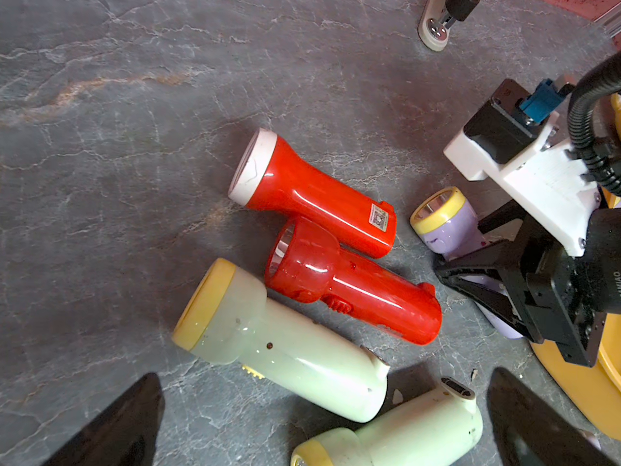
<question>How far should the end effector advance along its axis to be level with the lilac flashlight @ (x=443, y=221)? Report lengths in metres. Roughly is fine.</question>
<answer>0.15</answer>
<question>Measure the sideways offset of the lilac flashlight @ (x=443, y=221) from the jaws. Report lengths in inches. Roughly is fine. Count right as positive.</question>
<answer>3</answer>
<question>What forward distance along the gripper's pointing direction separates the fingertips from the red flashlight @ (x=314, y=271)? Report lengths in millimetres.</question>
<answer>88</answer>
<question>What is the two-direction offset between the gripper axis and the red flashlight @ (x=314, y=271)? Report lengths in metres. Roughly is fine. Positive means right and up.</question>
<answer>(-0.01, -0.03)</answer>
